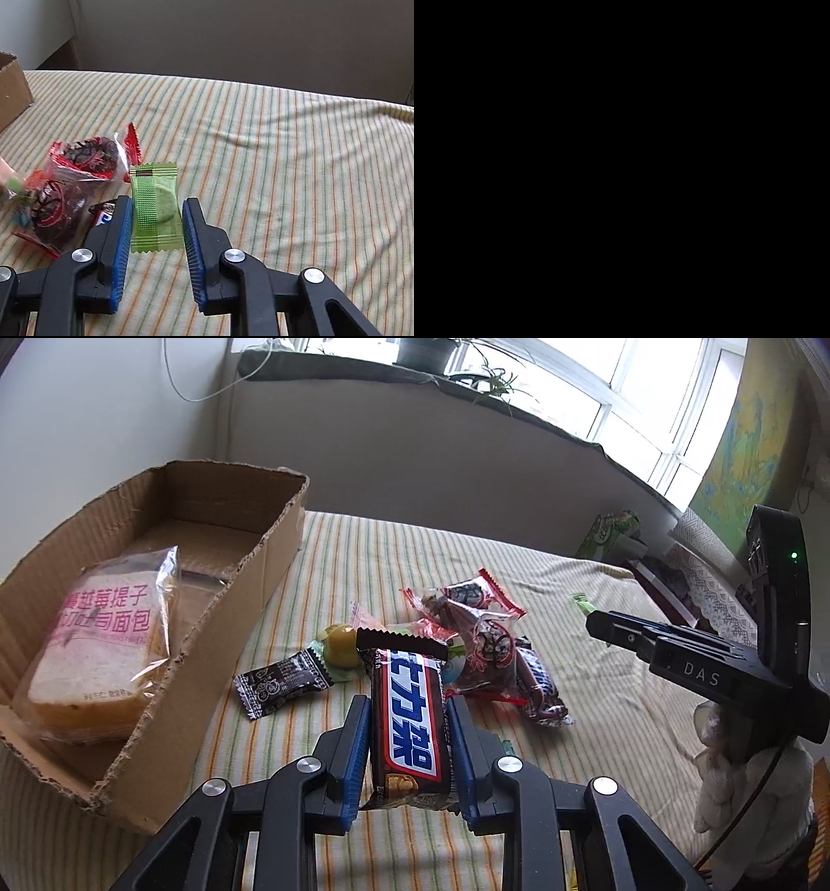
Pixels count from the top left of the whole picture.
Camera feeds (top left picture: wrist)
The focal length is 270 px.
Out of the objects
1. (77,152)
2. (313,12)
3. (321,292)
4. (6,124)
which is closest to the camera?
(321,292)

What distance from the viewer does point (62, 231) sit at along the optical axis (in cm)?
15.2

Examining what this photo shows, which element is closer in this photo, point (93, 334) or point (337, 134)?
point (93, 334)

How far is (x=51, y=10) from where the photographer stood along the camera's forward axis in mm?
554

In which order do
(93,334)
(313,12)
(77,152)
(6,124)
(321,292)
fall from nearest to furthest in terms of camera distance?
(321,292), (93,334), (77,152), (6,124), (313,12)

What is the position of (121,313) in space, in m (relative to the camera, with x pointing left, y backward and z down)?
(0.049, -0.144, 0.094)

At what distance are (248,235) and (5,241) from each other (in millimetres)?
186

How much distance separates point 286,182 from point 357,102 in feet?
0.524

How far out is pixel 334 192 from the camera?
211 mm

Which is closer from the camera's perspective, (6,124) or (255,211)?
(255,211)

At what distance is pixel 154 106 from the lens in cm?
26.6

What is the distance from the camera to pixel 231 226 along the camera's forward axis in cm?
19.1

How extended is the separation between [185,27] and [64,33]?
37.5 centimetres

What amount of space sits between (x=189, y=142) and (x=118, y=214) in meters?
0.145

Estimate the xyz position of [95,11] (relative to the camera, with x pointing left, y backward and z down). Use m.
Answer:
(0.312, -0.632, -0.459)

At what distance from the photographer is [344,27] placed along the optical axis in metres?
0.566

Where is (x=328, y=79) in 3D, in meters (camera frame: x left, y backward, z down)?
(-0.369, -0.696, -0.241)

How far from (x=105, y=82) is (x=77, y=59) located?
63.2cm

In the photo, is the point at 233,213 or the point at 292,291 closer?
the point at 292,291

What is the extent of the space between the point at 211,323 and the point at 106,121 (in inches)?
8.14

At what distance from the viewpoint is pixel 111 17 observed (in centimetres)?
64.3

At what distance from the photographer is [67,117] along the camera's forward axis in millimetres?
252

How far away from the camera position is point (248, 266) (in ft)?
0.265
